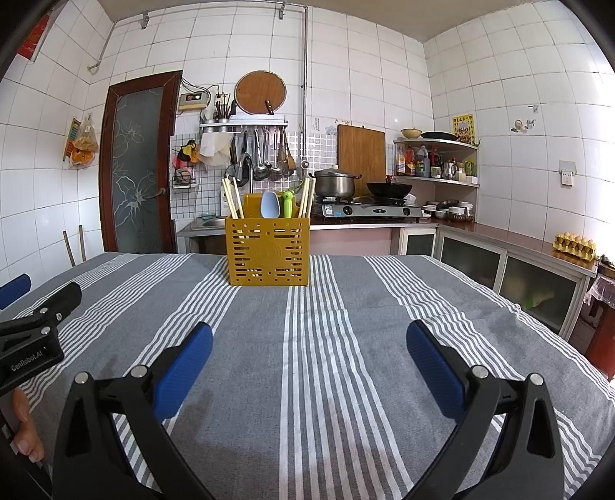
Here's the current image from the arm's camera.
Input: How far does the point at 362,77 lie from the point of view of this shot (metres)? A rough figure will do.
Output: 1.6 m, roughly.
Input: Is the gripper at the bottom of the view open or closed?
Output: The gripper is open.
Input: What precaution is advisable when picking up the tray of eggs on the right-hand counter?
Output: Lift it gently and keep it level.
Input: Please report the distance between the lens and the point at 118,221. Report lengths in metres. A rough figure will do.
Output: Depth: 1.3 m.
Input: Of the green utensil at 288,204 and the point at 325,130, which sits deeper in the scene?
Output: The point at 325,130 is farther.
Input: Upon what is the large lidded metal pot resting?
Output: On the gas stove.
